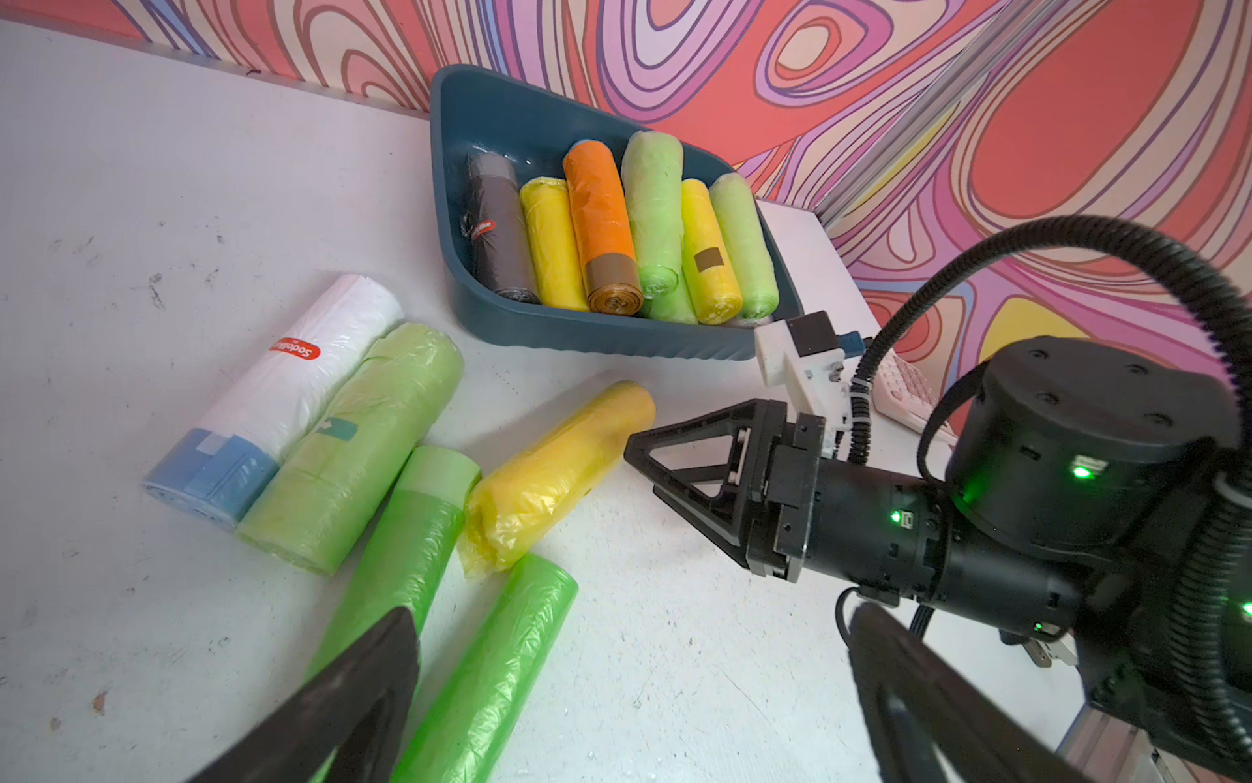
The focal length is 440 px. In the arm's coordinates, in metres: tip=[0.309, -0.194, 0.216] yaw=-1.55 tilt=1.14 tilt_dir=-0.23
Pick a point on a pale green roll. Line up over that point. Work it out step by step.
Pale green roll: pixel (306, 520)
Where the gripper would land: (466, 676)
Gap right in the picture ≈ -0.088 m
Gap up in the picture ≈ 0.055 m
Picture right, in the arm's axes = (cos(yaw), sin(yaw)) = (cos(-1.55), sin(-1.55)) = (0.021, -1.000)
Picture up, in the arm's axes = (-sin(yaw), cos(yaw)) = (1.000, 0.021)
Move = gap right × picture right + gap up × picture up = -0.088 × (0.021, -1.000) + 0.055 × (1.000, 0.021) = (0.053, 0.089) m
Target = tip + move = (0.309, -0.194) + (0.053, 0.089) = (0.362, -0.105) m
Distance to move = √(0.053² + 0.089²) = 0.104 m
Lined up before the move (within 0.02 m)? 0.104 ≥ 0.02, so no
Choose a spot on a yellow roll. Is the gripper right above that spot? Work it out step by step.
Yellow roll: pixel (536, 487)
Where the gripper would land: (466, 676)
Gap right in the picture ≈ 0.018 m
Gap up in the picture ≈ 0.089 m
Picture right, in the arm's axes = (cos(yaw), sin(yaw)) = (cos(-1.55), sin(-1.55)) = (0.021, -1.000)
Picture up, in the arm's axes = (-sin(yaw), cos(yaw)) = (1.000, 0.021)
Move = gap right × picture right + gap up × picture up = 0.018 × (0.021, -1.000) + 0.089 × (1.000, 0.021) = (0.089, -0.016) m
Target = tip + move = (0.309, -0.194) + (0.089, -0.016) = (0.398, -0.210) m
Distance to move = √(0.089² + (-0.016)²) = 0.090 m
Lined up (within 0.02 m)? 0.090 ≥ 0.02, so no
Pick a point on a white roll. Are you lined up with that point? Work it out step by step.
White roll: pixel (210, 477)
Where the gripper would land: (466, 676)
Gap right in the picture ≈ -0.131 m
Gap up in the picture ≈ 0.068 m
Picture right, in the arm's axes = (cos(yaw), sin(yaw)) = (cos(-1.55), sin(-1.55)) = (0.021, -1.000)
Picture up, in the arm's axes = (-sin(yaw), cos(yaw)) = (1.000, 0.021)
Move = gap right × picture right + gap up × picture up = -0.131 × (0.021, -1.000) + 0.068 × (1.000, 0.021) = (0.065, 0.132) m
Target = tip + move = (0.309, -0.194) + (0.065, 0.132) = (0.374, -0.062) m
Distance to move = √(0.065² + 0.132²) = 0.147 m
Lined up (within 0.02 m)? 0.147 ≥ 0.02, so no
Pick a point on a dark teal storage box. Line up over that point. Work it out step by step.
Dark teal storage box: pixel (489, 112)
Where the gripper would land: (466, 676)
Gap right in the picture ≈ -0.070 m (as if seen from straight overhead; perspective puts the point's pixel right of the landing spot)
Gap up in the picture ≈ 0.414 m
Picture right, in the arm's axes = (cos(yaw), sin(yaw)) = (cos(-1.55), sin(-1.55)) = (0.021, -1.000)
Picture up, in the arm's axes = (-sin(yaw), cos(yaw)) = (1.000, 0.021)
Move = gap right × picture right + gap up × picture up = -0.070 × (0.021, -1.000) + 0.414 × (1.000, 0.021) = (0.413, 0.079) m
Target = tip + move = (0.309, -0.194) + (0.413, 0.079) = (0.722, -0.115) m
Distance to move = √(0.413² + 0.079²) = 0.420 m
Lined up before the move (within 0.02 m)? 0.420 ≥ 0.02, so no
